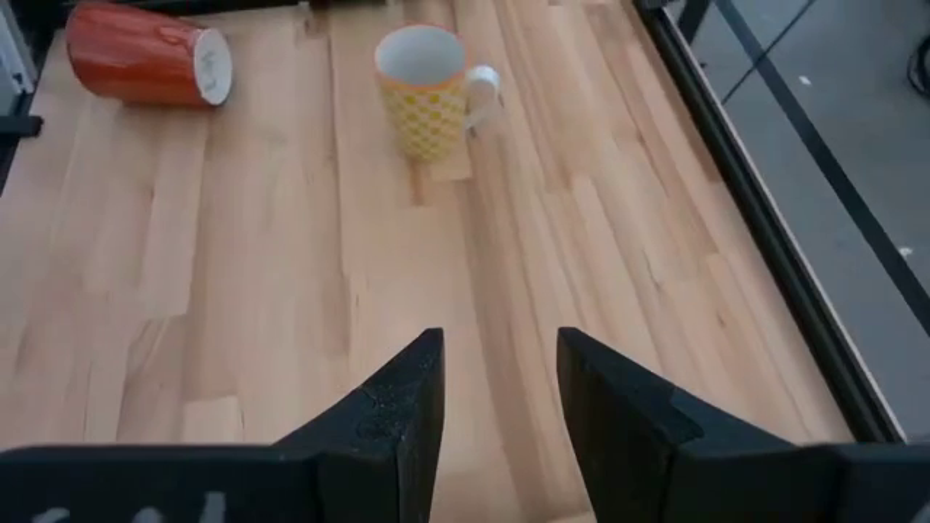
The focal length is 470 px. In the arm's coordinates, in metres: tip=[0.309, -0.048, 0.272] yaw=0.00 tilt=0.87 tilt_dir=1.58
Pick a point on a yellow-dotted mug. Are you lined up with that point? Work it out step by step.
Yellow-dotted mug: at (411, 45)
Going straight down, the gripper lands at: (478, 474)
Error right in the picture ≈ -0.059 m
Error up in the picture ≈ 0.344 m
Picture right, in the arm's axes = (cos(yaw), sin(yaw)) = (cos(0.00), sin(0.00)) = (1.000, 0.000)
Picture up, in the arm's axes = (-sin(yaw), cos(yaw)) = (0.000, 1.000)
Move = error right × picture right + error up × picture up = -0.059 × (1.000, 0.000) + 0.344 × (0.000, 1.000) = (-0.059, 0.344) m
Target = tip + move = (0.309, -0.048) + (-0.059, 0.344) = (0.250, 0.296) m
Distance to move = √((-0.059)² + 0.344²) = 0.349 m
Lined up (within 0.02 m)? 0.349 ≥ 0.02, so no
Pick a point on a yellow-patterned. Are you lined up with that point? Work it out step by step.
Yellow-patterned: at (425, 109)
Going straight down, the gripper lands at: (478, 474)
Error right in the picture ≈ -0.046 m
Error up in the picture ≈ 0.282 m
Picture right, in the arm's axes = (cos(yaw), sin(yaw)) = (cos(0.00), sin(0.00)) = (1.000, 0.000)
Picture up, in the arm's axes = (-sin(yaw), cos(yaw)) = (0.000, 1.000)
Move = error right × picture right + error up × picture up = -0.046 × (1.000, 0.000) + 0.282 × (0.000, 1.000) = (-0.046, 0.282) m
Target = tip + move = (0.309, -0.048) + (-0.046, 0.282) = (0.263, 0.234) m
Distance to move = √((-0.046)² + 0.282²) = 0.286 m
Lined up (within 0.02 m)? 0.286 ≥ 0.02, so no
